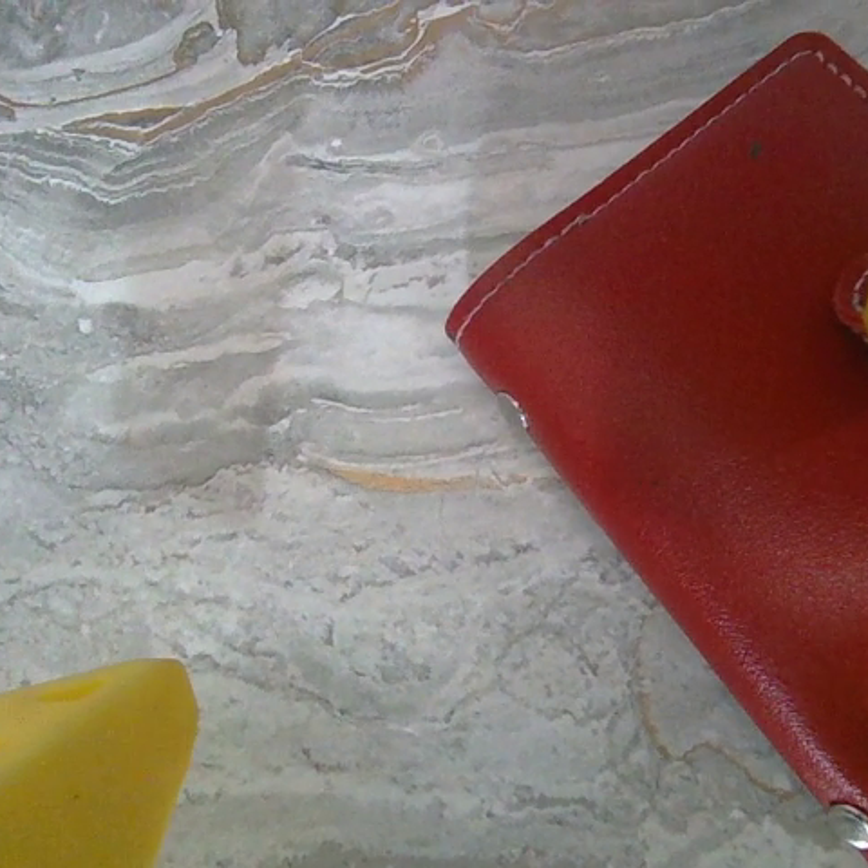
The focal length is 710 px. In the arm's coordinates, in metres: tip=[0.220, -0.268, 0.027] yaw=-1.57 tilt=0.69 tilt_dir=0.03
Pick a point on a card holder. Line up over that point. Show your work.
Card holder: pixel (762, 451)
Where the gripper would land: (547, 690)
Error right in the picture ≈ 0.029 m
Error up in the picture ≈ 0.033 m
Picture right, in the arm's axes = (cos(yaw), sin(yaw)) = (cos(-1.57), sin(-1.57)) = (0.001, -1.000)
Picture up, in the arm's axes = (-sin(yaw), cos(yaw)) = (1.000, 0.001)
Move = error right × picture right + error up × picture up = 0.029 × (0.001, -1.000) + 0.033 × (1.000, 0.001) = (0.033, -0.029) m
Goal = tip + move = (0.220, -0.268) + (0.033, -0.029) = (0.253, -0.297) m
Length of the move = √(0.033² + (-0.029)²) = 0.044 m
Lined up already (within 0.02 m)? 0.044 ≥ 0.02, so no
